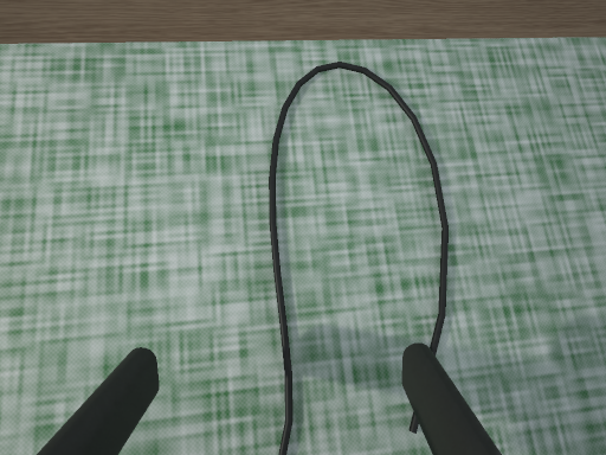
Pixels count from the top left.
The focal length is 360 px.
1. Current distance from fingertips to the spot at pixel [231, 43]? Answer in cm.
approximately 17.9 cm
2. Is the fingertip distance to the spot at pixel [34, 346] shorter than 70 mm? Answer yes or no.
no
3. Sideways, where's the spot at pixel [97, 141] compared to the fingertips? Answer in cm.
9.8 cm to the left
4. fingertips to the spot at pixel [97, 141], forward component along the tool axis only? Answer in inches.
approximately 2.8 in
